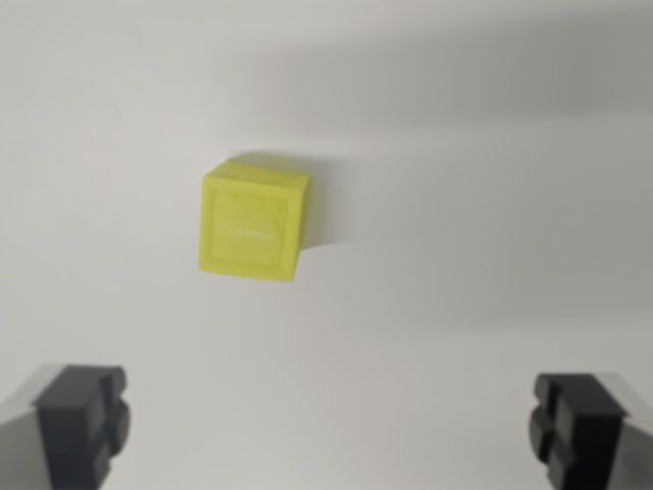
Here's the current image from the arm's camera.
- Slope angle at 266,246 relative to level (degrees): 2
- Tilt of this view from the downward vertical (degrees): 18
